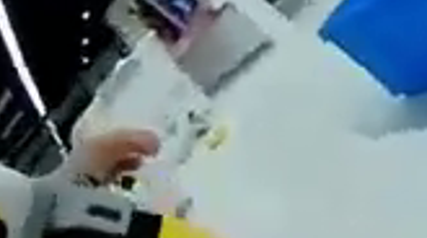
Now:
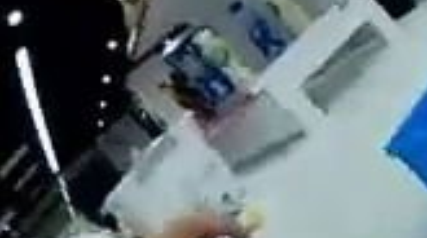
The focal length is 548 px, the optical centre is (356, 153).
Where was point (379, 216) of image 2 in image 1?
[333, 115]
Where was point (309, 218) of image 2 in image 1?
[269, 127]
